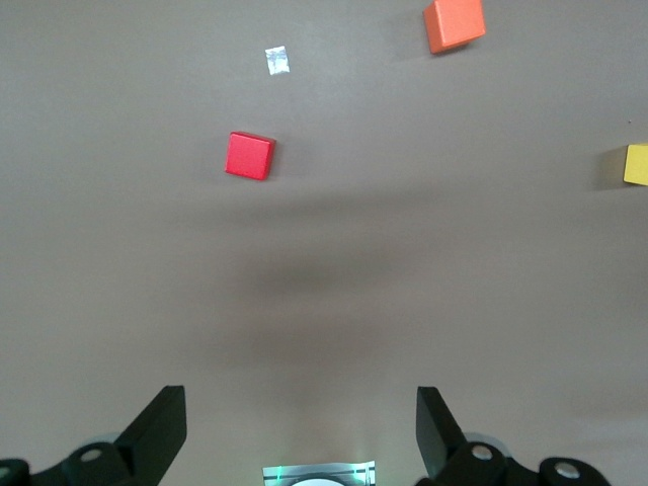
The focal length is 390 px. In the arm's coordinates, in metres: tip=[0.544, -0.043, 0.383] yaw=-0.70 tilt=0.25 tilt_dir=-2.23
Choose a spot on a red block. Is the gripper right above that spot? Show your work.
Red block: at (250, 151)
Going straight down, the gripper lands at: (316, 197)
Offset right in the image ≈ -0.076 m
Offset up in the image ≈ 0.068 m
Image right, in the arm's axes = (cos(yaw), sin(yaw)) = (cos(-0.70), sin(-0.70)) = (0.765, -0.644)
Image up, in the arm's axes = (-sin(yaw), cos(yaw)) = (0.644, 0.765)
Move = offset right × image right + offset up × image up = -0.076 × (0.765, -0.644) + 0.068 × (0.644, 0.765) = (-0.014, 0.101) m
Target = tip + move = (0.544, -0.043) + (-0.014, 0.101) = (0.530, 0.058) m
Length of the move = √((-0.014)² + 0.101²) = 0.102 m
Lined up (within 0.02 m)? 0.102 ≥ 0.02, so no
